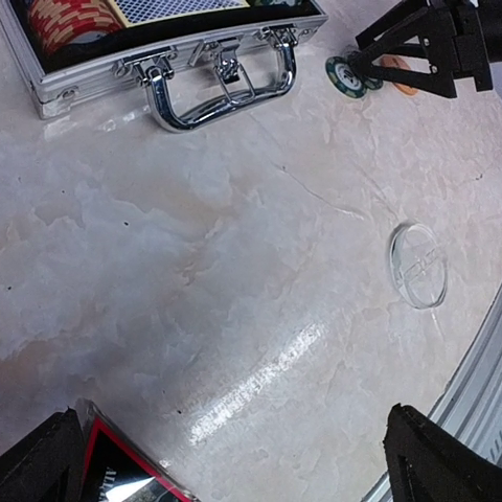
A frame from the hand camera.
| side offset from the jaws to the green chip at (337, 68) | 8.6 cm right |
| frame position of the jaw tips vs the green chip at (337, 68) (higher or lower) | lower |
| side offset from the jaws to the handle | 3.6 cm left |
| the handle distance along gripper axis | 12.1 cm |
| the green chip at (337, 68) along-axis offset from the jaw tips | 23.2 cm |
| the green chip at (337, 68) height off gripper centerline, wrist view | 10.3 cm up |
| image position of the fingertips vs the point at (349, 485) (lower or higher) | higher |
